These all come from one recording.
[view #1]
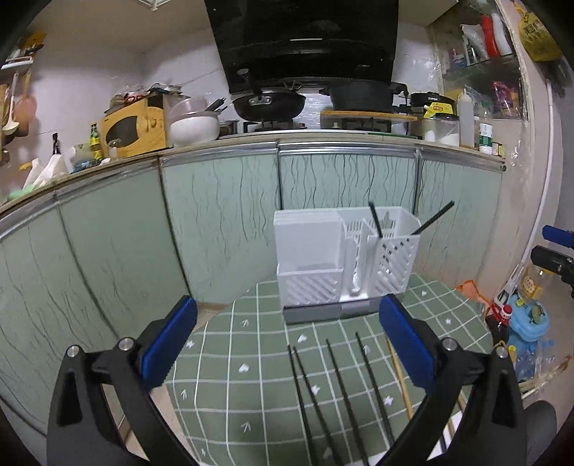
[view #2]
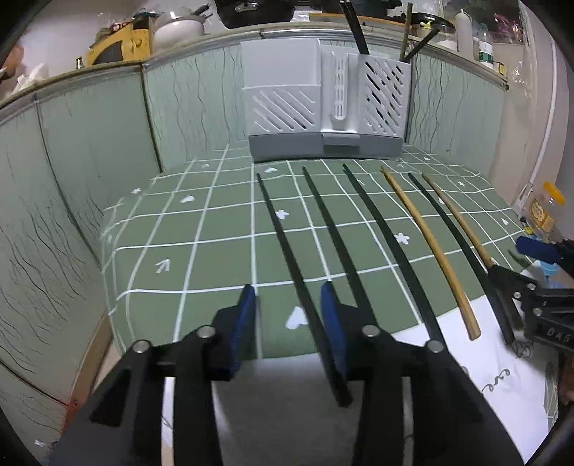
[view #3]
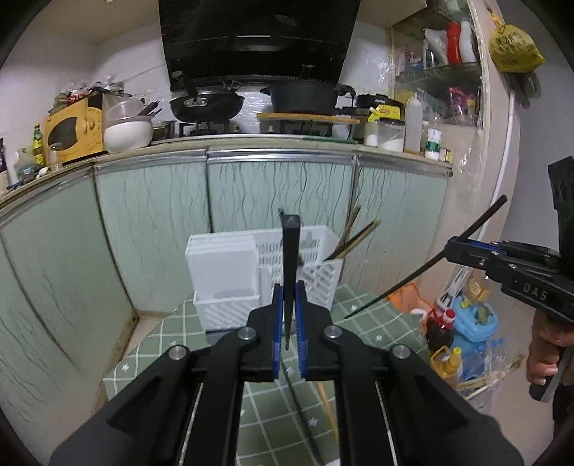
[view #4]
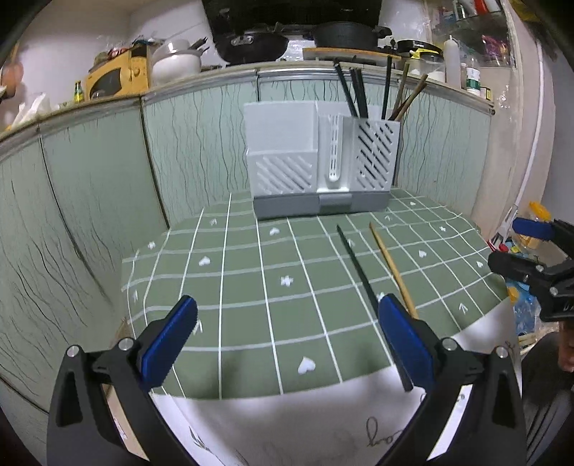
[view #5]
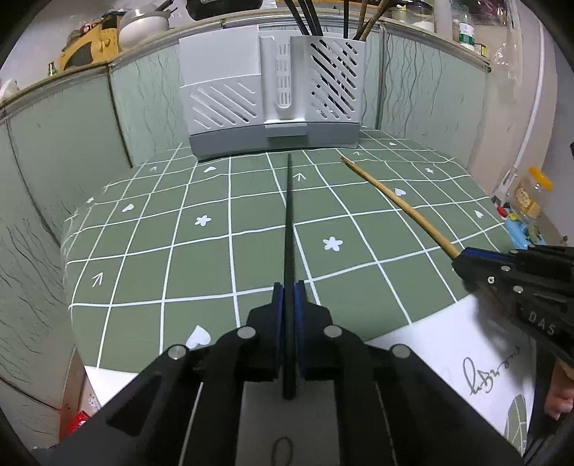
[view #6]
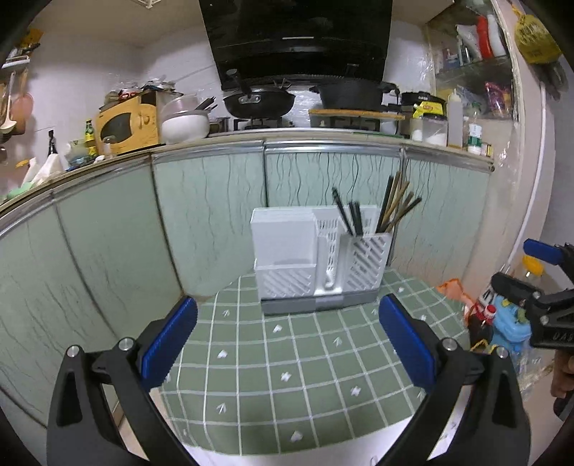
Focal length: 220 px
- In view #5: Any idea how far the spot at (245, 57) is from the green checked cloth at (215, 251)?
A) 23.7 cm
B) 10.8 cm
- A) 23.7 cm
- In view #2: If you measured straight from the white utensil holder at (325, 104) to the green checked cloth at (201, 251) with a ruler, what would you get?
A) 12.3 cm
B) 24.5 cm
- B) 24.5 cm
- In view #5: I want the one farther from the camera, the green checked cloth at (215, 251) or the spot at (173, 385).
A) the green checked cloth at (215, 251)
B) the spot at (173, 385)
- A) the green checked cloth at (215, 251)
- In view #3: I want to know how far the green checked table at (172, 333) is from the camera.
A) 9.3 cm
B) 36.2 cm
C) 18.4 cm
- B) 36.2 cm
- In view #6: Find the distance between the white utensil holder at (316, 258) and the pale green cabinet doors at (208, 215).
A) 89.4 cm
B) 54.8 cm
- B) 54.8 cm
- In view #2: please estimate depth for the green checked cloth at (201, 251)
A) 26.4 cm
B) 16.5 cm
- B) 16.5 cm
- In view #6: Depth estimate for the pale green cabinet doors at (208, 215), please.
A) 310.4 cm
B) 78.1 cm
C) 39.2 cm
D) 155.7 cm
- B) 78.1 cm
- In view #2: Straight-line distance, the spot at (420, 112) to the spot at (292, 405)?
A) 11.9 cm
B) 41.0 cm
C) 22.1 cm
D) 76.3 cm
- D) 76.3 cm
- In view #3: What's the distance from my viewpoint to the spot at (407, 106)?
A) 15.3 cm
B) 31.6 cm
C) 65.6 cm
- C) 65.6 cm
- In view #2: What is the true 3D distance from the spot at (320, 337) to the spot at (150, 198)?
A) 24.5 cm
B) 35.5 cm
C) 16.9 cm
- A) 24.5 cm
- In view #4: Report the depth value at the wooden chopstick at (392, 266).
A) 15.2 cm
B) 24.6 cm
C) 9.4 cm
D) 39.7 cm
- B) 24.6 cm
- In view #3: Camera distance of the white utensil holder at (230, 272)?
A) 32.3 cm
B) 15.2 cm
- A) 32.3 cm
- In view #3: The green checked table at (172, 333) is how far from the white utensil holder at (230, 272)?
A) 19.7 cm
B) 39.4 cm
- A) 19.7 cm
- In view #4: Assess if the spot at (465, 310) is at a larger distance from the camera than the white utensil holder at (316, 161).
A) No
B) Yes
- A) No
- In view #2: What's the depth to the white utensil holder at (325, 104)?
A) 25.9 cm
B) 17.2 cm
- A) 25.9 cm
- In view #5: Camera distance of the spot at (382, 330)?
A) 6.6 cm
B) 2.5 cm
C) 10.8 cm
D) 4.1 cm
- C) 10.8 cm
